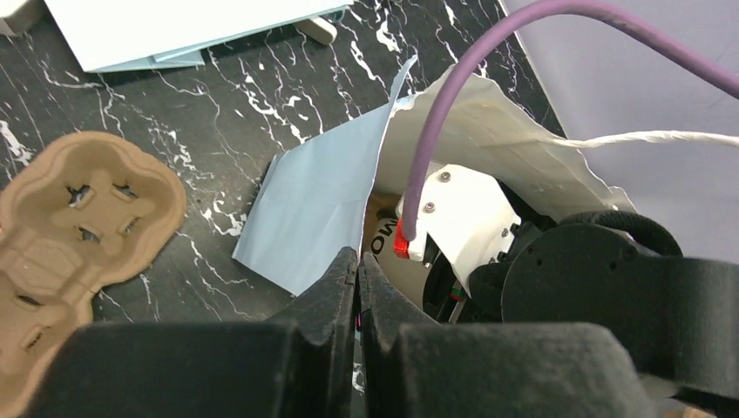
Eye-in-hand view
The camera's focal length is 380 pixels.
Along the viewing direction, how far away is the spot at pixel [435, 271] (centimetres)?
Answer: 24.3
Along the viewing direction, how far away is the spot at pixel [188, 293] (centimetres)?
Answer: 34.9
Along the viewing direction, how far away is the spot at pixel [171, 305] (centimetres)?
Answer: 34.1
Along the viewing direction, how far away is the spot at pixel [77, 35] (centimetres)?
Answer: 29.4
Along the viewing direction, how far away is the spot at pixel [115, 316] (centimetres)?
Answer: 32.1
